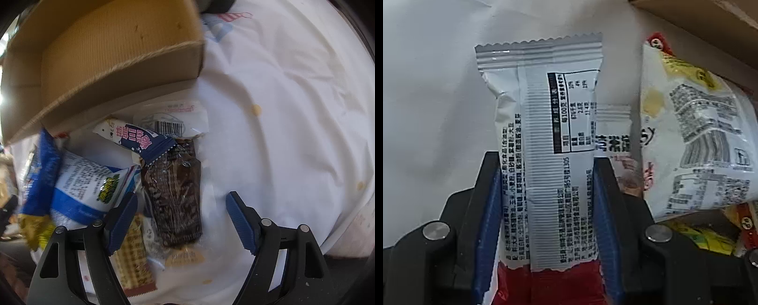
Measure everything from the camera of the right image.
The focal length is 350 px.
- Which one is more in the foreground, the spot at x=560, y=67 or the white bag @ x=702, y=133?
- the spot at x=560, y=67
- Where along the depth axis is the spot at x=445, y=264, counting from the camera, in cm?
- approximately 7.5 cm
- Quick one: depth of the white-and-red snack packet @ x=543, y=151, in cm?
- approximately 11.1 cm
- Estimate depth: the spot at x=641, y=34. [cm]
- approximately 20.4 cm
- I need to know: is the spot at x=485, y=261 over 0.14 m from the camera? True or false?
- false
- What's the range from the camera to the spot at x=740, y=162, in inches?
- approximately 5.7 in
